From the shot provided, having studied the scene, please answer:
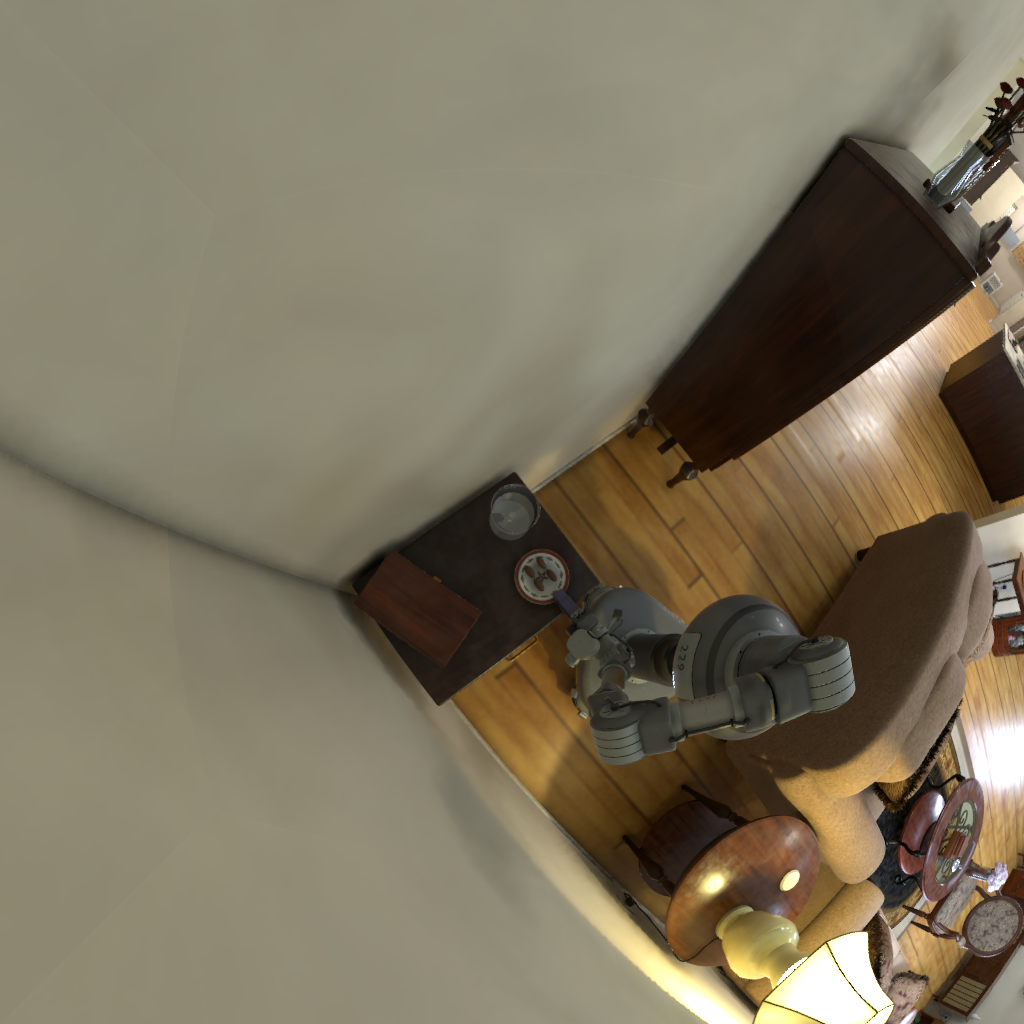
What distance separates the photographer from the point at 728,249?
28.98 inches

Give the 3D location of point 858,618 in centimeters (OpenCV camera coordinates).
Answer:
(149.6, 46.0, 144.1)

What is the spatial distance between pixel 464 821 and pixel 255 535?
0.58 metres

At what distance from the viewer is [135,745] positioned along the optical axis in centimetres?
16.5

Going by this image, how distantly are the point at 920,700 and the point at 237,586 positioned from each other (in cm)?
180.9

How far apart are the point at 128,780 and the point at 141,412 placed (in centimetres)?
25.6

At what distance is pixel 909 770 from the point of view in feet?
2.69

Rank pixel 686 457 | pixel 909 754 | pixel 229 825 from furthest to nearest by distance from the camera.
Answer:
1. pixel 686 457
2. pixel 909 754
3. pixel 229 825

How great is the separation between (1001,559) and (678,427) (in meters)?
3.06

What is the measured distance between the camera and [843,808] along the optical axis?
3.178 feet

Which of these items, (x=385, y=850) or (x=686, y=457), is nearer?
(x=385, y=850)

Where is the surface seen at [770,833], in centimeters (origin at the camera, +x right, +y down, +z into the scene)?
(84.1, 104.6, 97.8)

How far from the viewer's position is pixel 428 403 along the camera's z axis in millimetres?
577

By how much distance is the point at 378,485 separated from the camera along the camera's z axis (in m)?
0.70

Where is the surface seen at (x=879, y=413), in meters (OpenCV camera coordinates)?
(2.621, -0.703, 2.300)

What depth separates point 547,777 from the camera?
153.4 cm

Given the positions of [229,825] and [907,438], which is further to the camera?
[907,438]

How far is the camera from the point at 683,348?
1313 mm

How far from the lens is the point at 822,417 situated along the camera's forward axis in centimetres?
218.1

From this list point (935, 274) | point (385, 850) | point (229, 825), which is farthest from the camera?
point (935, 274)

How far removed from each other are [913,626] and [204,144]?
1988 mm

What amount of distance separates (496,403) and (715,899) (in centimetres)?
158.9

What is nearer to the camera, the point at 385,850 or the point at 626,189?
the point at 385,850
